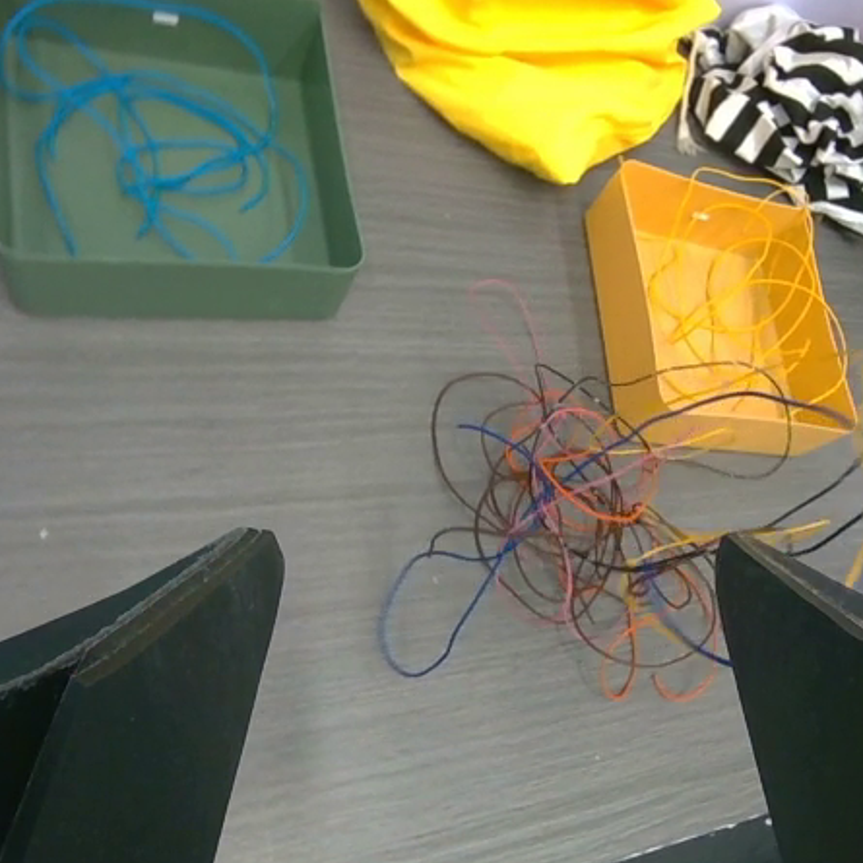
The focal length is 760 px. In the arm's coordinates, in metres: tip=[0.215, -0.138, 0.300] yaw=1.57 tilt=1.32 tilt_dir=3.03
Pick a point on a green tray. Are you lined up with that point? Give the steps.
Green tray: at (121, 274)
Where the gripper would land if lowered straight down: (271, 708)
Error right in the image ≈ -0.107 m
Error up in the image ≈ 0.201 m
Image right, in the arm's axes = (cos(yaw), sin(yaw)) = (cos(1.57), sin(1.57)) = (0.001, 1.000)
Image up, in the arm's axes = (-sin(yaw), cos(yaw)) = (-1.000, 0.001)
Move = error right × image right + error up × image up = -0.107 × (0.001, 1.000) + 0.201 × (-1.000, 0.001) = (-0.201, -0.107) m
Goal = tip + move = (0.215, -0.138) + (-0.201, -0.107) = (0.014, -0.245) m
Distance to move = √((-0.201)² + (-0.107)²) = 0.228 m
Lined up (within 0.02 m)? 0.228 ≥ 0.02, so no
